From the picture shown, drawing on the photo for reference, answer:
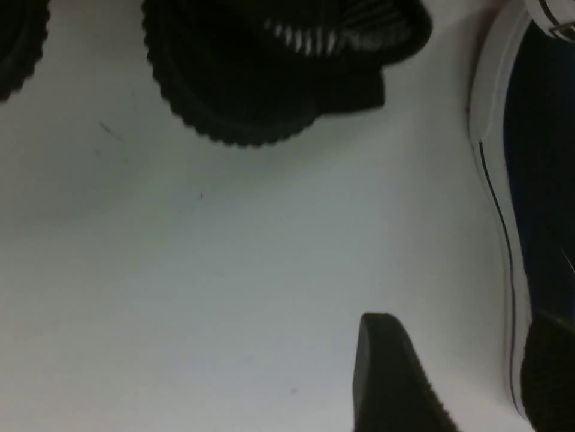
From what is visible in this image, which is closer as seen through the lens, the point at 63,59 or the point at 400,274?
the point at 63,59

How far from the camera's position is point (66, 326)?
0.290 meters

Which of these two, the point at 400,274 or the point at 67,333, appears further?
the point at 400,274

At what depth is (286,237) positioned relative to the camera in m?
0.336

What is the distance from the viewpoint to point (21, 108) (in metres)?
0.282

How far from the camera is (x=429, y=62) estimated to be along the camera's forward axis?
1.172 ft

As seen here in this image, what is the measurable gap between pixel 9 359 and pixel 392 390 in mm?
258

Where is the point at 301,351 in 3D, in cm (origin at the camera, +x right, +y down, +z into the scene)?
(0.9, 8.4, 33.7)

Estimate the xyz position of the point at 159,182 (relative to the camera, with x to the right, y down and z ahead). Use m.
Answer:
(-0.074, -0.020, 0.308)

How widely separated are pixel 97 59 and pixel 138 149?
0.053m

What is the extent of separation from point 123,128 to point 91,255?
7.3 cm

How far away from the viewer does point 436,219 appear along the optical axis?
1.206 feet

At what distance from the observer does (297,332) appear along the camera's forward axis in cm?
33.6

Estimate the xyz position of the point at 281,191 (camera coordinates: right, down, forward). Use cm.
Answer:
(-0.4, -1.5, 33.5)

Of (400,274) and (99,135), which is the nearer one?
(99,135)

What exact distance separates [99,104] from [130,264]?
9.1 centimetres

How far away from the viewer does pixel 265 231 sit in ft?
1.084

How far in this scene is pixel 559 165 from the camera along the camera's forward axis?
0.302m

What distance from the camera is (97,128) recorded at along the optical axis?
295 mm

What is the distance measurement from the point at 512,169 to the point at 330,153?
106mm

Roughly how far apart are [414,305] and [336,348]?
2.40 inches
